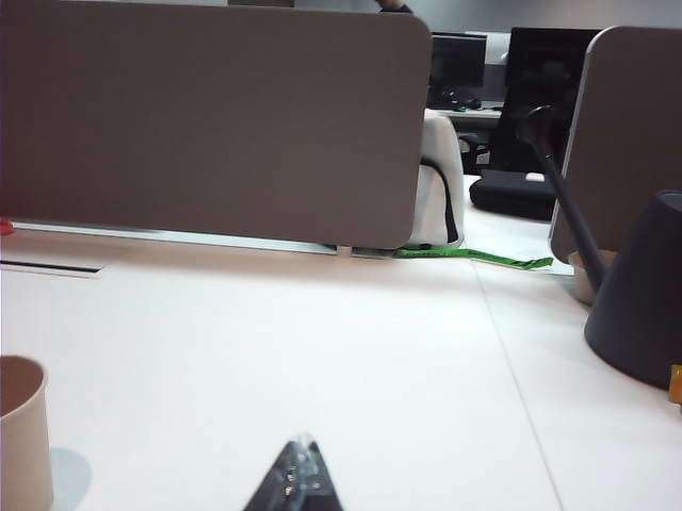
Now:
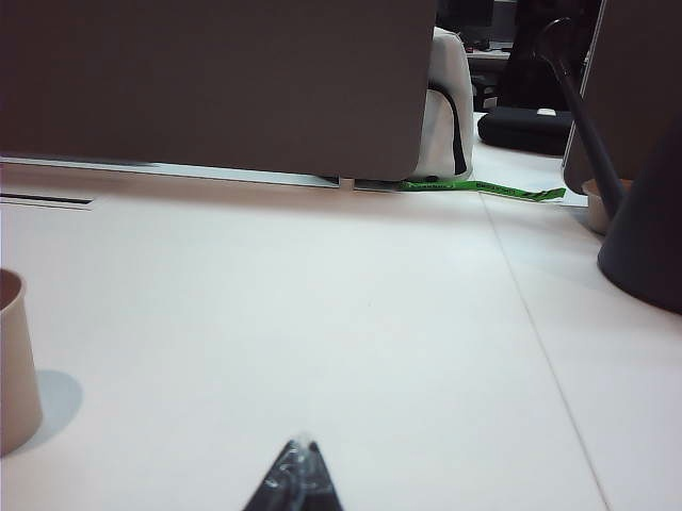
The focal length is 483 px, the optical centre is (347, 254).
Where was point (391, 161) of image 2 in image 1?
[387, 231]
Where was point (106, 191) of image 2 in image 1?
[114, 258]
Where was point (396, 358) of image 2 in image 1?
[391, 436]
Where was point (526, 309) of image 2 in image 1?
[516, 383]
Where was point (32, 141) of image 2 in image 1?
[44, 208]
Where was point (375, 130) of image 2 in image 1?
[371, 202]
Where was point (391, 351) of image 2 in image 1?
[386, 429]
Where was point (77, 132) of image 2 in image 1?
[88, 201]
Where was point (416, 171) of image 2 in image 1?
[410, 240]
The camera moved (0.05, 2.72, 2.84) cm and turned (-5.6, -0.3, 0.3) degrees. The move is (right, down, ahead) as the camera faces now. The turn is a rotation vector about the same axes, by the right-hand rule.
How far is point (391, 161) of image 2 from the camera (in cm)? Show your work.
Match in image 1: (387, 231)
Lens distortion: small
Without the rotation = (387, 231) rotated by (5.6, 0.3, -0.3) degrees = (390, 183)
Parallax in y = 183 − 161 = 22 px
Pixels from centre = 183 − 254 = -71 px
Depth = (focal length × move down − pixels from centre × move ahead) ÷ parallax = (483 × 2.72 − (-71) × 2.84) ÷ 22 = (1313.76 − (-201.64)) ÷ 22 = 1515.4 ÷ 22 = 68.9 cm
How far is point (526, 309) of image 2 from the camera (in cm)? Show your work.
Match in image 1: (516, 383)
Lens distortion: small
Without the rotation = (516, 383) rotated by (5.6, 0.3, -0.3) degrees = (516, 333)
Parallax in y = 333 − 309 = 24 px
Pixels from centre = 333 − 254 = 79 px
Depth = (focal length × move down − pixels from centre × move ahead) ÷ parallax = (483 × 2.72 − 79 × 2.84) ÷ 24 = (1313.76 − 224.36) ÷ 24 = 1089.4 ÷ 24 = 45.4 cm
